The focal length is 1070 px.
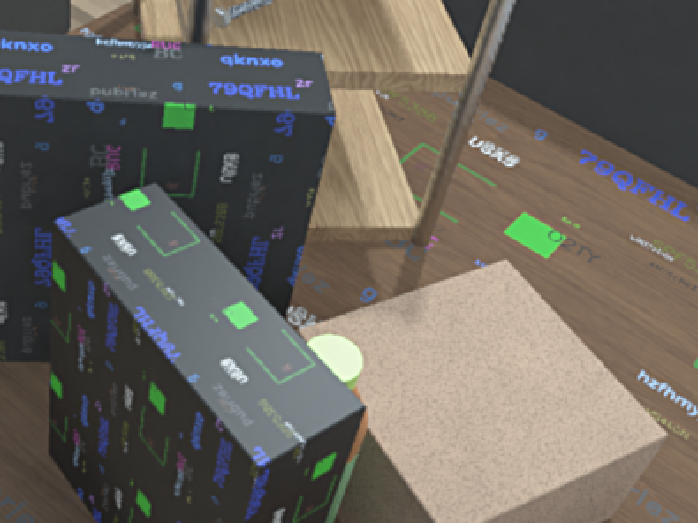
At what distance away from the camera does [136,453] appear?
527 mm

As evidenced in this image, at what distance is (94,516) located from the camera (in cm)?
61.4

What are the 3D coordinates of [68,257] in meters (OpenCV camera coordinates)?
(-0.134, -0.002, 0.505)

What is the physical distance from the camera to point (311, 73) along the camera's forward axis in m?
0.597

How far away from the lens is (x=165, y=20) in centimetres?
96.1

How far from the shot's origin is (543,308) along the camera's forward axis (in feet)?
2.254

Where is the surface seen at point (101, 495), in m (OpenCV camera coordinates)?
(-0.138, 0.130, 0.591)

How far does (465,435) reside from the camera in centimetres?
60.3

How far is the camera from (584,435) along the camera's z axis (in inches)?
24.44

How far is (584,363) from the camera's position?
0.661 m

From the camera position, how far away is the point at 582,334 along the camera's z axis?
0.807m
